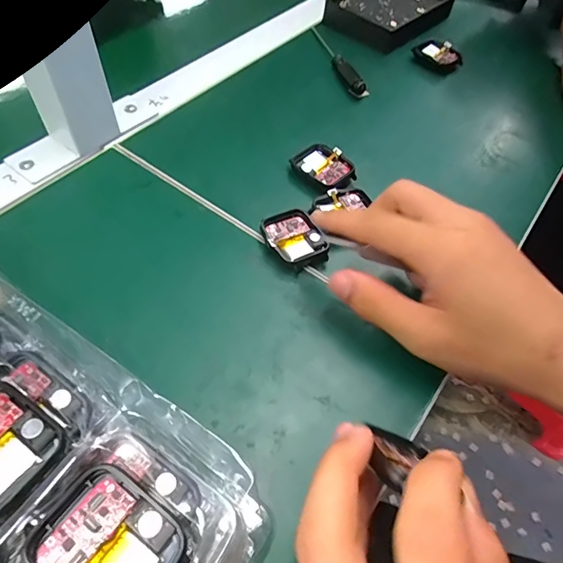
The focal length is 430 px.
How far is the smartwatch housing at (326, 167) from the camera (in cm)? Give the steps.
Opposite edges: (309, 146), (344, 188)
Real size across the view ~ 4.2 cm
Size in the image = sqrt((344 - 309)**2 + (188 - 146)**2) = 55 px
Depth = focal length * real size / size in the image = 430 * 4.2 / 55 = 32.8 cm
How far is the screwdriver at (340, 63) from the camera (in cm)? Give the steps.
Opposite edges: (313, 27), (364, 98)
Real size across the view ~ 8.7 cm
Size in the image = sqrt((364 - 313)**2 + (98 - 27)**2) = 87 px
Depth = focal length * real size / size in the image = 430 * 8.7 / 87 = 43.0 cm
